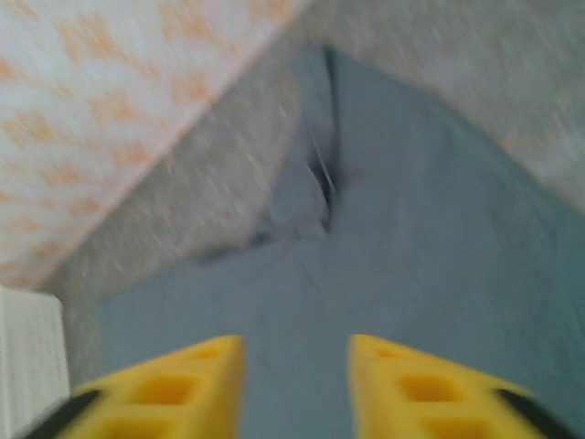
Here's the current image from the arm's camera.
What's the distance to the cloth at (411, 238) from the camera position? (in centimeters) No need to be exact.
Approximately 32 centimeters.

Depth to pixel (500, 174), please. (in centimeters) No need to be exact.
Approximately 28 centimeters.

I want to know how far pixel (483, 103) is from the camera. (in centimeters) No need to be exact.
Approximately 29 centimeters.

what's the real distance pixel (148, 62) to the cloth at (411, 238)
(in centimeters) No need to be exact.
Approximately 33 centimeters.

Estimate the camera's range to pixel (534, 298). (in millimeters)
Approximately 262 millimeters.

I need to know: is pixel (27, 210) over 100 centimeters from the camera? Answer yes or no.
No.

